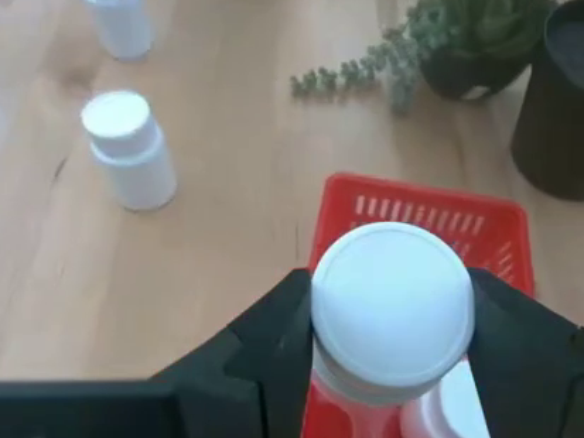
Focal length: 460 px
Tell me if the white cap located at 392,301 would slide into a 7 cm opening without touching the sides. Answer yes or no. Yes.
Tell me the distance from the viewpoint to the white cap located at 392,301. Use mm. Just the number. 94
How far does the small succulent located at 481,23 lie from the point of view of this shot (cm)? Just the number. 30.7
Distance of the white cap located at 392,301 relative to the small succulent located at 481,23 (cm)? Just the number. 27.5
